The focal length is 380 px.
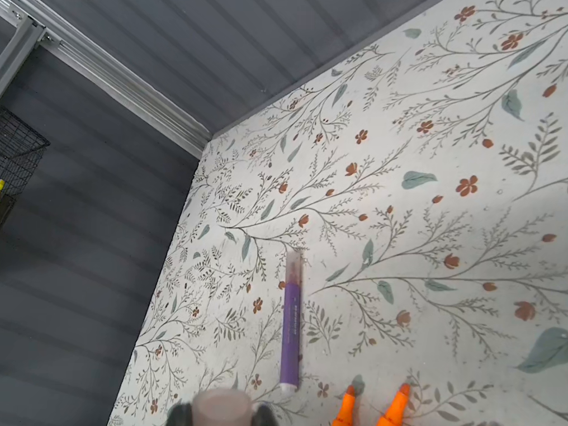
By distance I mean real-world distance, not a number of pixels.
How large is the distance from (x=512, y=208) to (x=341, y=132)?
0.720 feet

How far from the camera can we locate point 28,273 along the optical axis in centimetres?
54.2

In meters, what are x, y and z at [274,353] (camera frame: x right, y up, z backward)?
(-0.012, -0.131, -0.379)

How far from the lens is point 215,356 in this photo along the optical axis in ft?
1.450

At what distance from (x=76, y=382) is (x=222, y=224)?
13.33 inches

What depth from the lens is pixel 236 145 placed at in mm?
668

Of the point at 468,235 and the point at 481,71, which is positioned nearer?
the point at 468,235

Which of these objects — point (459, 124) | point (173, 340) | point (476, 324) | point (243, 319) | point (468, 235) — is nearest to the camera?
point (476, 324)

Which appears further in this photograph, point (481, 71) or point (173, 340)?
point (173, 340)

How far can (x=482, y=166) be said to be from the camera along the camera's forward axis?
1.056 feet

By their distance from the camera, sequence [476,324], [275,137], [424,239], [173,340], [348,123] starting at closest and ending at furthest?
[476,324], [424,239], [348,123], [173,340], [275,137]

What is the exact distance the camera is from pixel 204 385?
0.432 m

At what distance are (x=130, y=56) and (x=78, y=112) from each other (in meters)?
0.137

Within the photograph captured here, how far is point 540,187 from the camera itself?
0.936 feet

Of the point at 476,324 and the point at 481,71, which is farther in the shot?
the point at 481,71

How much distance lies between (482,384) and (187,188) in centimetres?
64.4

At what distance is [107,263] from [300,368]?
0.440 m

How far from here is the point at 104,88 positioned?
2.255 feet

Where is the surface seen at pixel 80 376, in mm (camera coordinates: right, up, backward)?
(-334, -250, -568)

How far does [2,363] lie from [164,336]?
0.240m

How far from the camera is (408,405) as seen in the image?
0.274 m

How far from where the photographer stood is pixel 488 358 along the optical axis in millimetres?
257

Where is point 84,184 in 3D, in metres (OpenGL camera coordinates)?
(-0.363, 0.048, -0.630)
